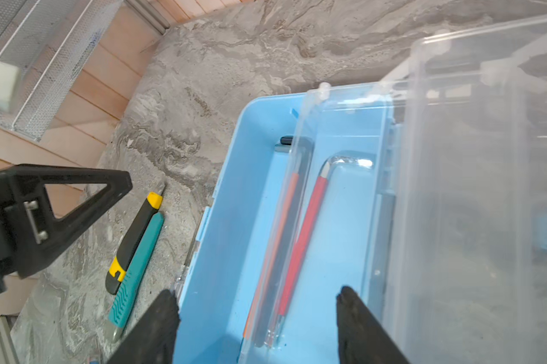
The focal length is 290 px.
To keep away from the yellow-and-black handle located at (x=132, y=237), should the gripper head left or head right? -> right
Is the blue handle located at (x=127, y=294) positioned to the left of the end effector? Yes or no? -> yes
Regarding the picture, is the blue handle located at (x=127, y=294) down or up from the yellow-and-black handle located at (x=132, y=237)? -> down
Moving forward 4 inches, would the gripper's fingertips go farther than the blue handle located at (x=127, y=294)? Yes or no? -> no
